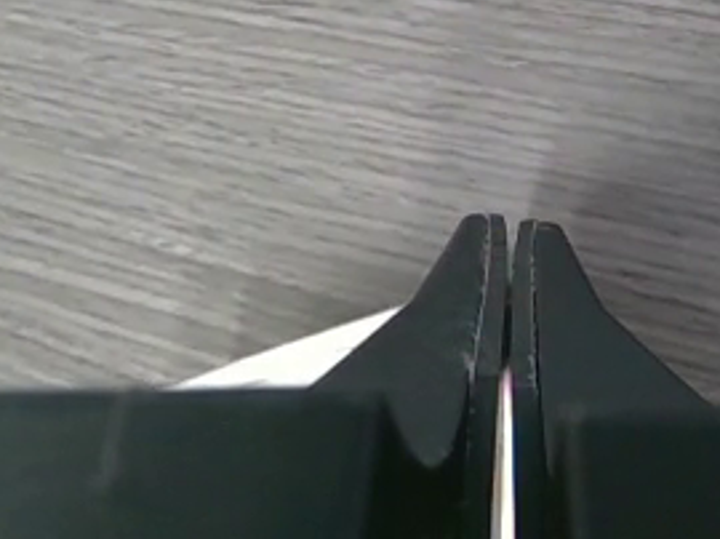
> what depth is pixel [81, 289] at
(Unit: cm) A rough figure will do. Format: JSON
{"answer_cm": 21}
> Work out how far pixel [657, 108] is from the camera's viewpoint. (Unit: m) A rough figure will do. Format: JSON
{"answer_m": 0.15}
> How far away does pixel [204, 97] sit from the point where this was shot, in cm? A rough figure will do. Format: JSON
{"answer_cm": 19}
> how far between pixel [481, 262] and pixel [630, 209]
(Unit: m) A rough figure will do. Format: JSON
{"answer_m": 0.04}
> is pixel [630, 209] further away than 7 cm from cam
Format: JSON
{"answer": true}
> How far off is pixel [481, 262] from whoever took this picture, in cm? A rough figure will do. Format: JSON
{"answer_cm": 12}
